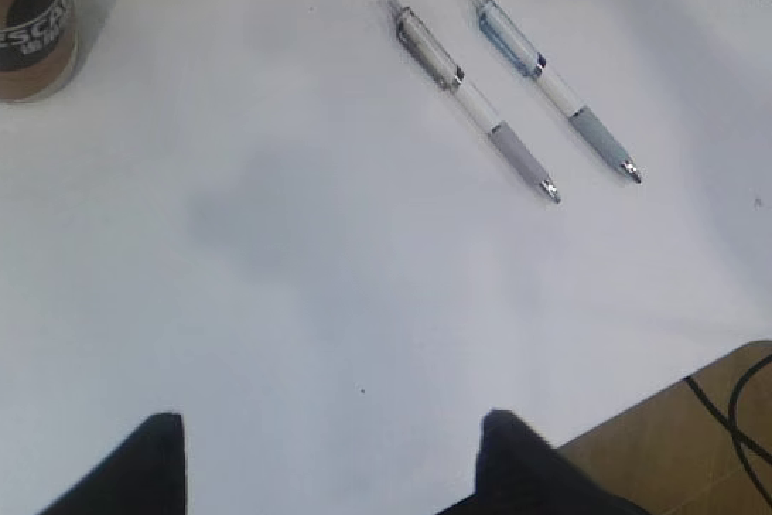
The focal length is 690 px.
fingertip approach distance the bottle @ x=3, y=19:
0.181 m
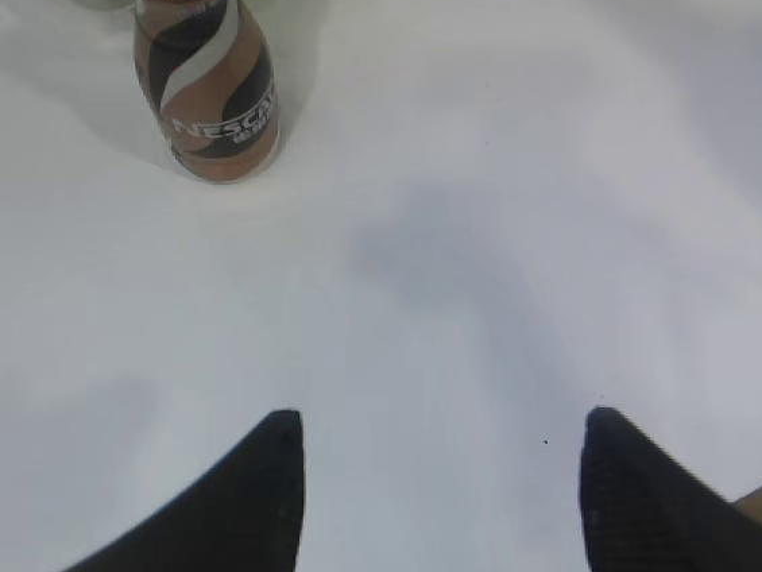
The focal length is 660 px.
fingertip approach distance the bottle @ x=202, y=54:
0.171 m
